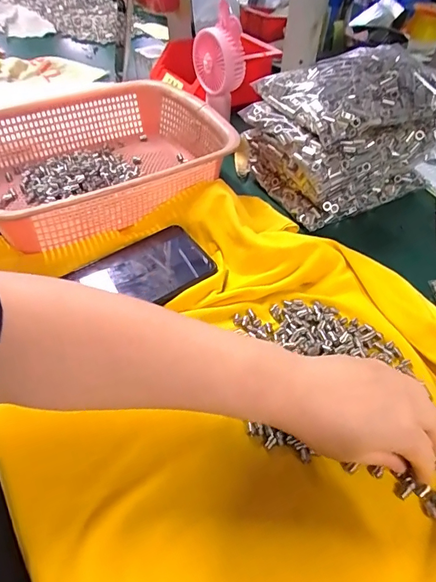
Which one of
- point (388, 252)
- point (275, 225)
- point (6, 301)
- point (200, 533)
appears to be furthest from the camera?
point (388, 252)

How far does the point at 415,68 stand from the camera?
46.9 centimetres

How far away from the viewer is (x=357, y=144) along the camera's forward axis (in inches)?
17.06

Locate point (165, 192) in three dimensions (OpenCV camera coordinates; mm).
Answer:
(-56, -106, 448)

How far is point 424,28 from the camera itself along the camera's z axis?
910 millimetres

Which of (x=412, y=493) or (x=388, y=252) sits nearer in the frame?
(x=412, y=493)

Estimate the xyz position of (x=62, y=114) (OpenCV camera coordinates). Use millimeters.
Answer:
(-197, -224, 536)

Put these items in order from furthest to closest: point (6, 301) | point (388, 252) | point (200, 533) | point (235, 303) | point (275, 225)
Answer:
point (388, 252), point (275, 225), point (235, 303), point (200, 533), point (6, 301)

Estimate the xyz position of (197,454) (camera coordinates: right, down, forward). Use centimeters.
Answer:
(-1.4, 12.1, 30.6)

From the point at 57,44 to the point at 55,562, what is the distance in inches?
39.80

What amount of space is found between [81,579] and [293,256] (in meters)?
0.311

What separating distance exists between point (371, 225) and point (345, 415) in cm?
34.5

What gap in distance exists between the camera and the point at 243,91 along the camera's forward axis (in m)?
0.567

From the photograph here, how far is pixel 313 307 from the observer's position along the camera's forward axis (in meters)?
0.402

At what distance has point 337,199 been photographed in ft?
1.525

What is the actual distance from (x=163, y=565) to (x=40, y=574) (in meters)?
0.073

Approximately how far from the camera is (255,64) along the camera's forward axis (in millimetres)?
637

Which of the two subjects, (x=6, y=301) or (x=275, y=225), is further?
(x=275, y=225)

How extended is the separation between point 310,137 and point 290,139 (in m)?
0.023

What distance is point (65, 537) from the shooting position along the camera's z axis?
0.264 m

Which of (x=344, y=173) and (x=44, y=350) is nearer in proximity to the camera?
(x=44, y=350)

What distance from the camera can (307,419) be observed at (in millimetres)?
254

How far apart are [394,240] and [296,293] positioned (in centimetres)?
21.5
